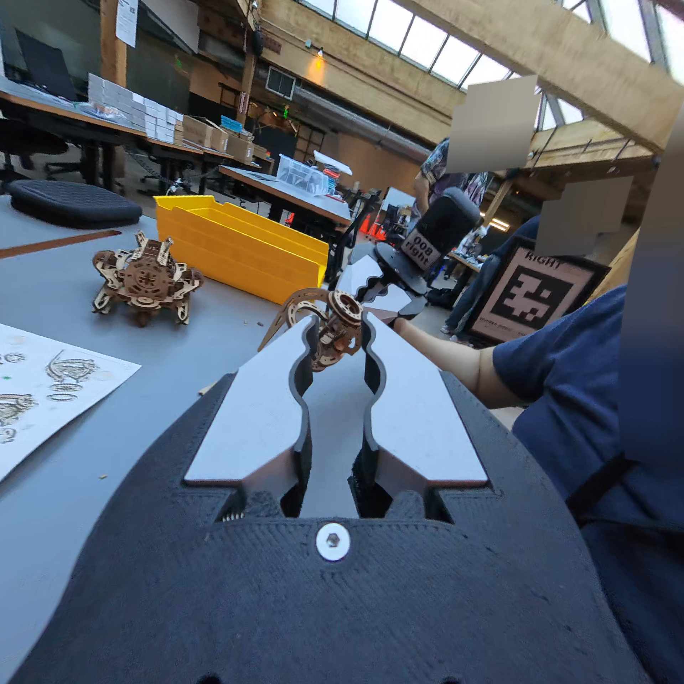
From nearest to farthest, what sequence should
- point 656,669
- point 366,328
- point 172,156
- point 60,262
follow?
point 366,328
point 656,669
point 60,262
point 172,156

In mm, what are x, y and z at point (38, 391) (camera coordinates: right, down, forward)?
(-237, 39, 224)

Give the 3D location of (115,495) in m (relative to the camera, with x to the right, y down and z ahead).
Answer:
(-0.049, 0.033, 0.062)

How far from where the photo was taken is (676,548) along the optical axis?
0.20 m

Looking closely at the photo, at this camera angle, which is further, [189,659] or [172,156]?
[172,156]

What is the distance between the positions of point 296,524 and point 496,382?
477 mm

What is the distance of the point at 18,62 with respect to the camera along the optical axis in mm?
3626

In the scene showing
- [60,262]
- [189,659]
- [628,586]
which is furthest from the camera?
[60,262]

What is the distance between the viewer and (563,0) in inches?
187.78

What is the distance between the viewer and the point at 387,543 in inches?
1.96

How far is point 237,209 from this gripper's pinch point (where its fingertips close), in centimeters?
61.2

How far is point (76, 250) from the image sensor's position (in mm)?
429

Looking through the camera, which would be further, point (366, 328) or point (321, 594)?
point (366, 328)

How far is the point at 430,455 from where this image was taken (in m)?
0.07

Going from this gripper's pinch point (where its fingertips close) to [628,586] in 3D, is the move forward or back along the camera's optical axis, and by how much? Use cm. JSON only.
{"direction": "forward", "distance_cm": 6.5}

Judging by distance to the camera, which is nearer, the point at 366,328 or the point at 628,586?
the point at 366,328

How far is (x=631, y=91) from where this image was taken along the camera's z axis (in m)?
3.52

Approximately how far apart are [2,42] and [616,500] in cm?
641.7

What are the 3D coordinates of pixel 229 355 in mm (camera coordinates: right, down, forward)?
(-141, 17, 361)

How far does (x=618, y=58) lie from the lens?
3.37 m

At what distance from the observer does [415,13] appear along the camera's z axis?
10.620 ft

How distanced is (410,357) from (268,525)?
0.07 metres

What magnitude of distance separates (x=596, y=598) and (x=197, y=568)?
6.5 centimetres

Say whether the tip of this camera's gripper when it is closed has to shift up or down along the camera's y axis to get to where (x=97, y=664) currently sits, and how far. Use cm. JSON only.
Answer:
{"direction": "down", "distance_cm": 5.7}

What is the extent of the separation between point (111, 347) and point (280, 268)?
0.27 meters

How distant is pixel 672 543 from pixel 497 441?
270 mm

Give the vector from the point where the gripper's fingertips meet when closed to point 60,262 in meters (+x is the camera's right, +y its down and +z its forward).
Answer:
(-0.383, -0.094, 0.238)
